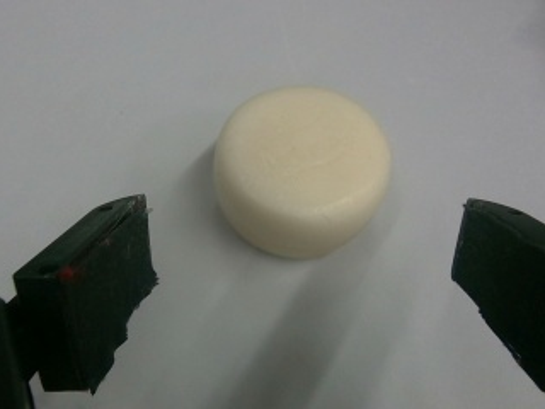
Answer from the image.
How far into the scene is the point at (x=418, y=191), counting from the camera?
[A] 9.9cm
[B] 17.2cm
[B]
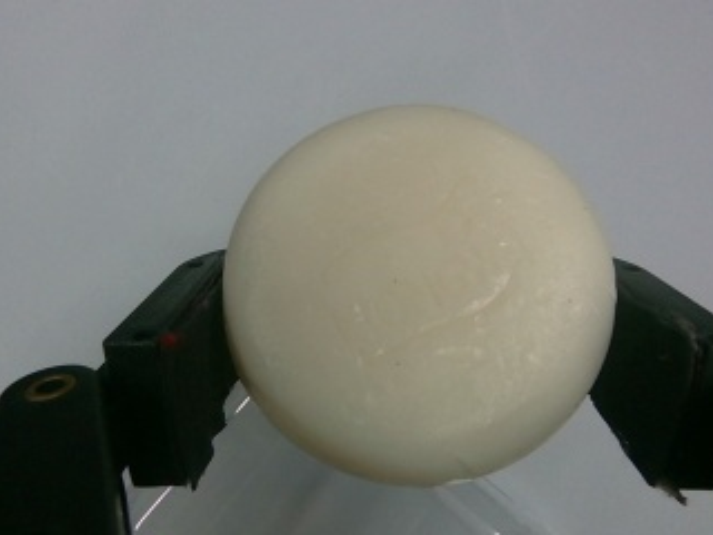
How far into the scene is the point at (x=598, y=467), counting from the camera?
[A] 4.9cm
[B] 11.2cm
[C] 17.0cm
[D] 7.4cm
[C]
